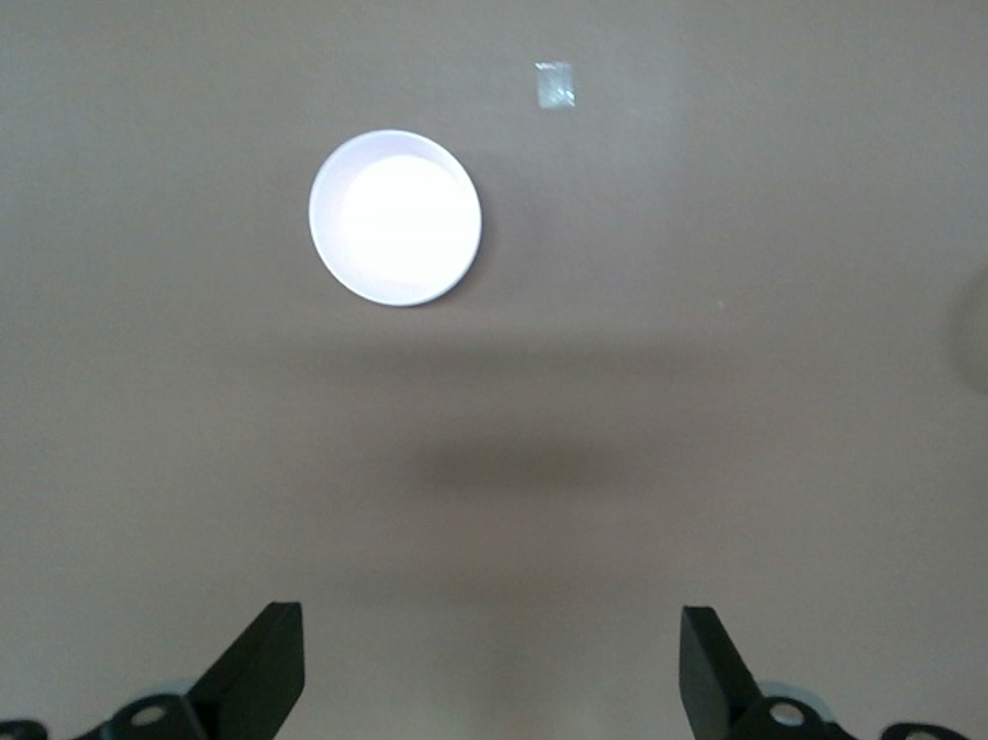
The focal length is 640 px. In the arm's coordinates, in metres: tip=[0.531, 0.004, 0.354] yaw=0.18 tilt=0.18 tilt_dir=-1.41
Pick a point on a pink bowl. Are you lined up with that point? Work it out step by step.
Pink bowl: at (396, 219)
Spot straight below the gripper: (522, 332)
Error right in the image ≈ -0.094 m
Error up in the image ≈ 0.090 m
Image right, in the arm's axes = (cos(yaw), sin(yaw)) = (cos(0.18), sin(0.18)) = (0.984, 0.179)
Image up, in the arm's axes = (-sin(yaw), cos(yaw)) = (-0.179, 0.984)
Move = error right × image right + error up × image up = -0.094 × (0.984, 0.179) + 0.090 × (-0.179, 0.984) = (-0.109, 0.072) m
Goal = tip + move = (0.531, 0.004) + (-0.109, 0.072) = (0.422, 0.076) m
Distance to move = √((-0.109)² + 0.072²) = 0.131 m
Lined up (within 0.02 m)? 0.131 ≥ 0.02, so no
